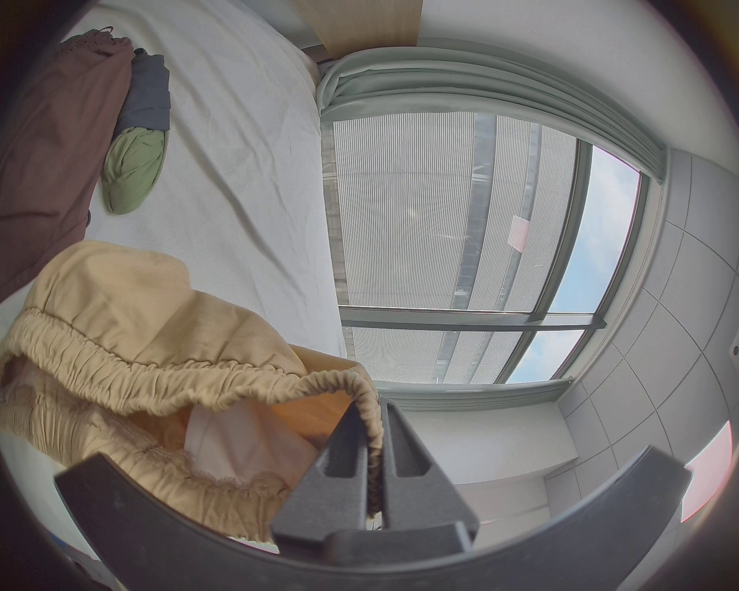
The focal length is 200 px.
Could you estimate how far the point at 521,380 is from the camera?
5.890 ft

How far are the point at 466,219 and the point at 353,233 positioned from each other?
2.324 feet

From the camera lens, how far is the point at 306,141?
0.703 m

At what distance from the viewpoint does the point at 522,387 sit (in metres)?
1.627

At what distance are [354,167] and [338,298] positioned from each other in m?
0.913

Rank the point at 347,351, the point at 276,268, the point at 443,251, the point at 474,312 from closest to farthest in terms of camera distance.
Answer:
1. the point at 276,268
2. the point at 443,251
3. the point at 474,312
4. the point at 347,351

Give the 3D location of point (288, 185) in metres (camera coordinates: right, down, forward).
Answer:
(-0.287, -0.392, 0.624)

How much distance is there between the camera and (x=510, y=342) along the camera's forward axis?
4.904ft

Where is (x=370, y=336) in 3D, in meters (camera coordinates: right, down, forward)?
(0.008, 0.325, 1.560)

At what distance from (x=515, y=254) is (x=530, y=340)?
88.2cm

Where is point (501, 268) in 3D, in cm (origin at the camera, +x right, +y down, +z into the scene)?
(93.7, -19.3, 124.6)

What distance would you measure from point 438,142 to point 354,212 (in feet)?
2.082

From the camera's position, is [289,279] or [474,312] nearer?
[289,279]

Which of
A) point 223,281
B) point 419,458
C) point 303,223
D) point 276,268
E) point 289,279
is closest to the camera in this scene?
point 419,458

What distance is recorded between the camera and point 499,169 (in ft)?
2.977

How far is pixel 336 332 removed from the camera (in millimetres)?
1370

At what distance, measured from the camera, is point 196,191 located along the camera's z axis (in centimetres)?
28.7

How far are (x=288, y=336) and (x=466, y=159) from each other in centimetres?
126.2

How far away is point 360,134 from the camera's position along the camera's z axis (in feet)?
2.979

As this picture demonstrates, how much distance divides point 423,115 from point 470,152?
328mm

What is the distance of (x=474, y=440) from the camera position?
161.4 cm

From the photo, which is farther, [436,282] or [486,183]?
[436,282]
